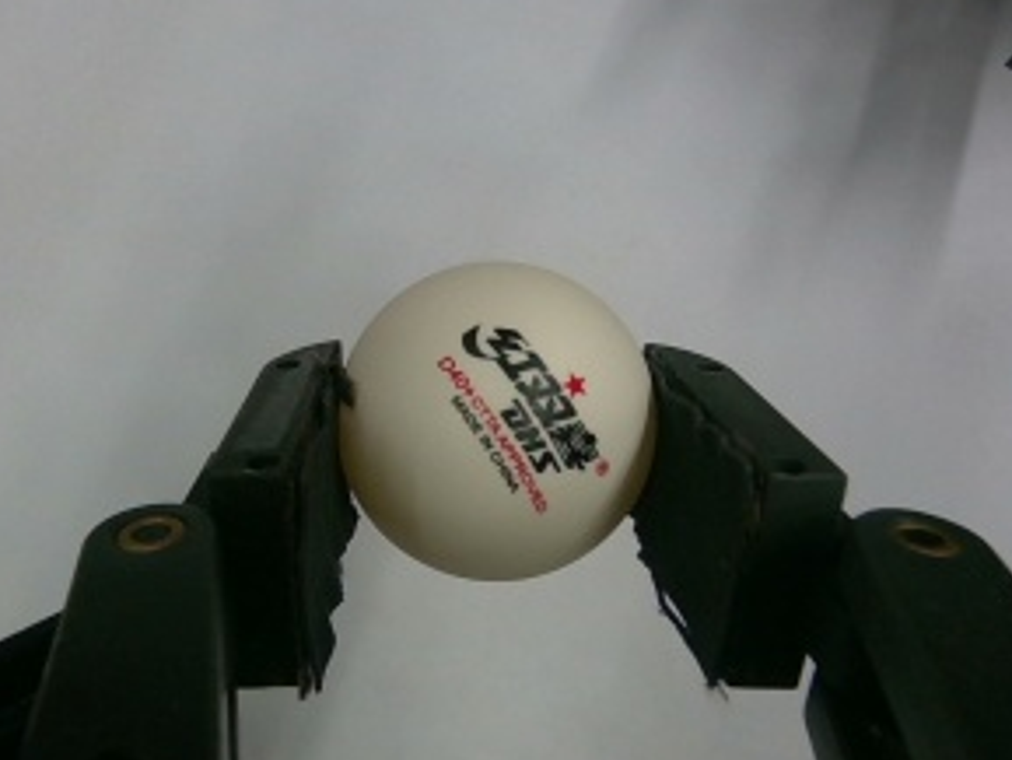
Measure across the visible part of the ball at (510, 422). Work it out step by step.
True span ≈ 3.3 cm
Endpoints: (341, 422), (653, 422)
Span in the image = 653 - 341 = 312 px
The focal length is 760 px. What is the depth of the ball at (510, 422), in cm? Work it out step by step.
Depth = focal length × true span / span in the image = 760 × 3.3 / 312 = 8.0 cm
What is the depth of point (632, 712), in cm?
22.7
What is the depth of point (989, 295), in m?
0.262
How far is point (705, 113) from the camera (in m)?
0.278
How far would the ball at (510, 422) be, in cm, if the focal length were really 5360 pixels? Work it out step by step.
Depth = focal length × true span / span in the image = 5360 × 3.3 / 312 = 56.7 cm
